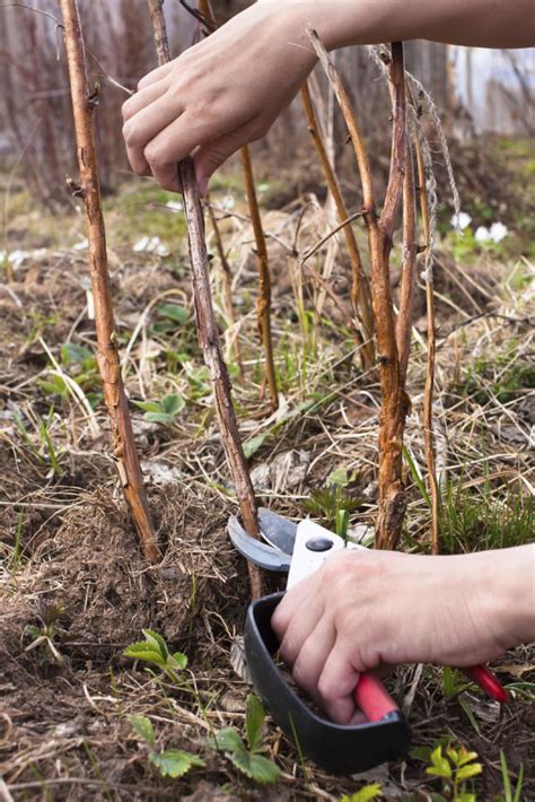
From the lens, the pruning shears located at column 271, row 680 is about 0.96 metres away.
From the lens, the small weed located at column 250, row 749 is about 1.00 metres away.
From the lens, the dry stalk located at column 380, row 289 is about 1.07 metres away.
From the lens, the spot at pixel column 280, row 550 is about 1.11 metres away.
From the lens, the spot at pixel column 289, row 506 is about 1.35 metres away.
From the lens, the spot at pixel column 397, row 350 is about 1.10 metres away.
